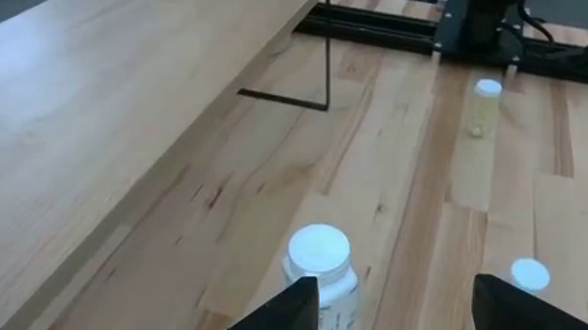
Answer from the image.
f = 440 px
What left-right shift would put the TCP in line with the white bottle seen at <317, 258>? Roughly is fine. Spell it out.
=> three centimetres left
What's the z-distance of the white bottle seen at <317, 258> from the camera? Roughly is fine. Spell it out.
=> twenty-seven centimetres
